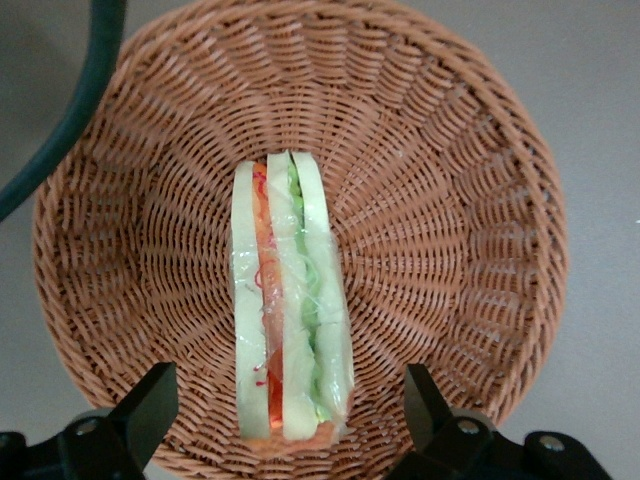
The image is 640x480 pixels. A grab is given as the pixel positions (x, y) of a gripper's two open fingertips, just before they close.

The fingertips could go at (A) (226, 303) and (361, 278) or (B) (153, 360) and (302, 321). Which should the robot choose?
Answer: A

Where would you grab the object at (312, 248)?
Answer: [[222, 302], [367, 282]]

